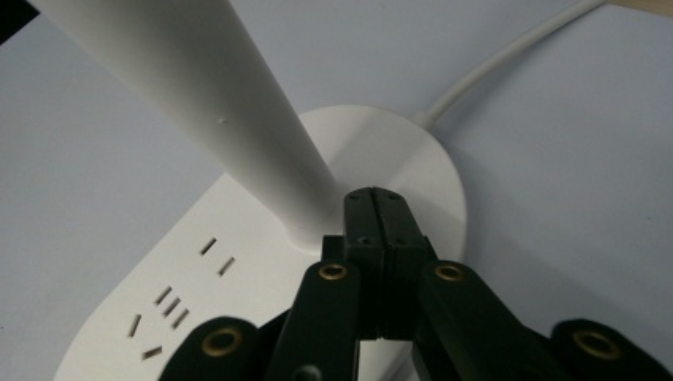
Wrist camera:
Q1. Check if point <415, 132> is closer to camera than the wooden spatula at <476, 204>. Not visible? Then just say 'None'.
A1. None

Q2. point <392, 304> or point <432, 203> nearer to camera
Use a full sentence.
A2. Comparing point <392, 304> with point <432, 203>, the nearer to the camera is point <392, 304>.

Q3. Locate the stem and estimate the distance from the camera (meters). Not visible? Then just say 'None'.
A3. <238, 126>, 0.066 m

